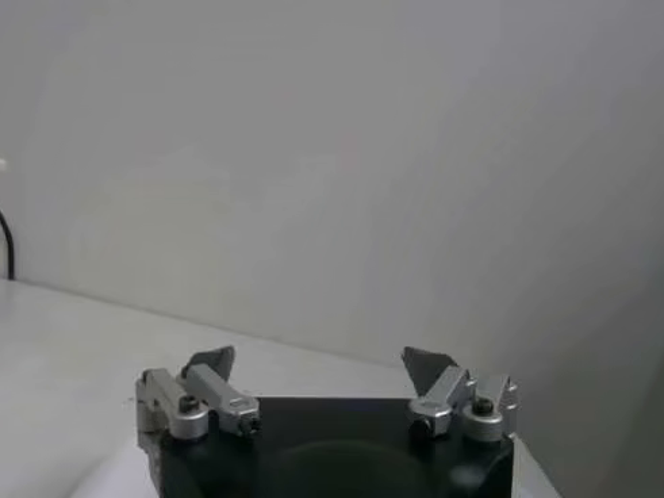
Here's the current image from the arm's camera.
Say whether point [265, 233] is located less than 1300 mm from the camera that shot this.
Yes
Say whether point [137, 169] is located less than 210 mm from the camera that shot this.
No
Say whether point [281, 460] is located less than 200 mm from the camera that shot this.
Yes
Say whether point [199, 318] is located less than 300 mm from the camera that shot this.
No
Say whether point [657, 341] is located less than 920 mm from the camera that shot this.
Yes
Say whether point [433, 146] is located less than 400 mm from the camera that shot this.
No
